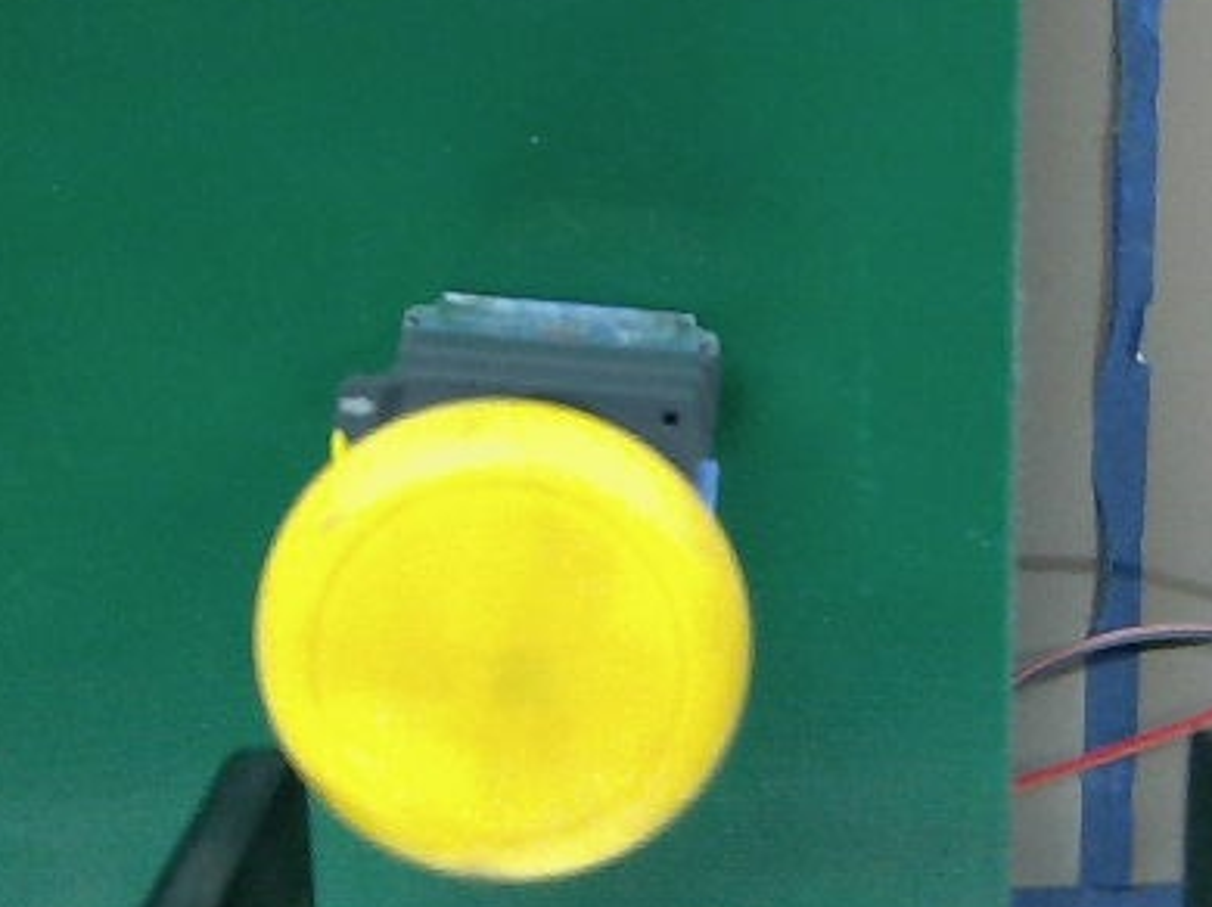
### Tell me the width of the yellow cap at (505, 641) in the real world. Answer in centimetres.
~4.7cm

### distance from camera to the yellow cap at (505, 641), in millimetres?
~134mm

